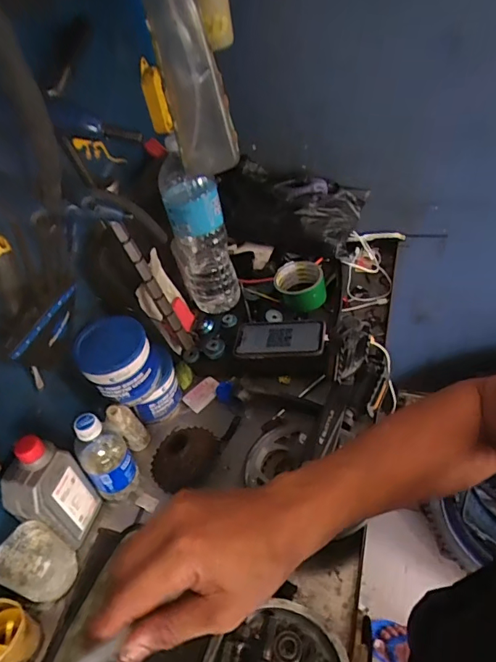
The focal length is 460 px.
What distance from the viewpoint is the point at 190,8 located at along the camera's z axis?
14.92 inches

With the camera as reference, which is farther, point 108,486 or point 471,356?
point 471,356

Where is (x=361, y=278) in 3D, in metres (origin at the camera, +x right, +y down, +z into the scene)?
(0.229, -0.106, 0.923)

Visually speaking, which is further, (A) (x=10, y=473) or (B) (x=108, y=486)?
(B) (x=108, y=486)

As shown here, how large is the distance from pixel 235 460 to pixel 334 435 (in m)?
0.157

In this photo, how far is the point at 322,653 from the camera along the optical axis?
1.643 feet

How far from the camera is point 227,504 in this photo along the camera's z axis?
297 mm

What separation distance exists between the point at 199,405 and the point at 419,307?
24.04 inches

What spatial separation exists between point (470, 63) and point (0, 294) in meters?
0.588

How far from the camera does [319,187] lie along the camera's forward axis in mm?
895

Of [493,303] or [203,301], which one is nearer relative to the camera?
[203,301]

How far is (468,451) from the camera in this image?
0.378m

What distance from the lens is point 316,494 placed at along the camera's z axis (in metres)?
0.327

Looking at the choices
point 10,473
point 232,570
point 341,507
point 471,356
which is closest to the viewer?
point 232,570

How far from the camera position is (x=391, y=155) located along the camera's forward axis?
764 millimetres

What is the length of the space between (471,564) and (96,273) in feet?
3.950

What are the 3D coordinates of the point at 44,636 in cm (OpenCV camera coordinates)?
(-24.6, 36.9, 55.4)

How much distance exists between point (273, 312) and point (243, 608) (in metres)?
0.582

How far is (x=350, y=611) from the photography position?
20.84 inches

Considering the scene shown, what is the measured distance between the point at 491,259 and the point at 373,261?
0.828 feet

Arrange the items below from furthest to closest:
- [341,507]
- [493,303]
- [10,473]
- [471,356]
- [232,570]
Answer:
[471,356], [493,303], [10,473], [341,507], [232,570]

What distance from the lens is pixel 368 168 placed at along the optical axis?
82.1 cm

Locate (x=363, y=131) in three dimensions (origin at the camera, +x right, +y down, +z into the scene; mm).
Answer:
(168, -290, 669)
